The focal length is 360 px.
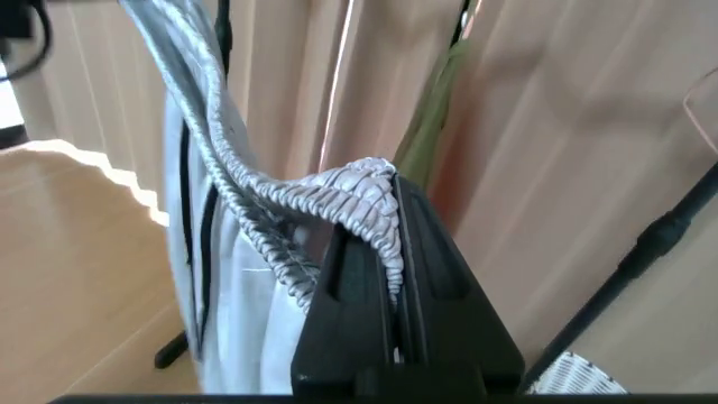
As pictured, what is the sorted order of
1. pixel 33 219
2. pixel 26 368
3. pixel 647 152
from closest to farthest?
pixel 647 152
pixel 26 368
pixel 33 219

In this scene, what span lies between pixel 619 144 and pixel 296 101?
24.92 inches

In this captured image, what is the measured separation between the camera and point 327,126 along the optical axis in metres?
0.832

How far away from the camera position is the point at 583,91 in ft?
1.985

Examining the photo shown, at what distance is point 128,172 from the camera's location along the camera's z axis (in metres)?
1.193

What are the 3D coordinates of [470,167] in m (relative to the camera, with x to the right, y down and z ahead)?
(0.235, -0.076, 0.756)

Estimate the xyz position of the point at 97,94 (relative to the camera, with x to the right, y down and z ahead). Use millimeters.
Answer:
(-755, -317, 1029)

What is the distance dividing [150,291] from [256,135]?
566 millimetres

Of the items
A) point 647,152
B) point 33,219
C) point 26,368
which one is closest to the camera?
point 647,152

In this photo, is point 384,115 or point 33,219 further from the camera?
point 33,219

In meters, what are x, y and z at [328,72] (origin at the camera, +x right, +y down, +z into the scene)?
(-0.063, -0.280, 0.767)

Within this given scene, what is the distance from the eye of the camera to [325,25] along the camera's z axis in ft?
2.345

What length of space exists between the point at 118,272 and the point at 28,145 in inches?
28.64

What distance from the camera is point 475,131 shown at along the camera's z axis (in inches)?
28.12

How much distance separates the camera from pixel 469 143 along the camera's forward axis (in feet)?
2.402

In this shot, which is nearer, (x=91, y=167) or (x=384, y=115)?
(x=384, y=115)

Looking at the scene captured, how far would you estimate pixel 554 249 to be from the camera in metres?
0.780

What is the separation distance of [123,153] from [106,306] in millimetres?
477

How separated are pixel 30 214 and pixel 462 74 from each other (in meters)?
1.364

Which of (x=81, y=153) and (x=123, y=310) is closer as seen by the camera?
(x=123, y=310)

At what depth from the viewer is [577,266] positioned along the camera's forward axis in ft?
2.556

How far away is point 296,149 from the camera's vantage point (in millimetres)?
883

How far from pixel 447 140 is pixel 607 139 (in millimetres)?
282
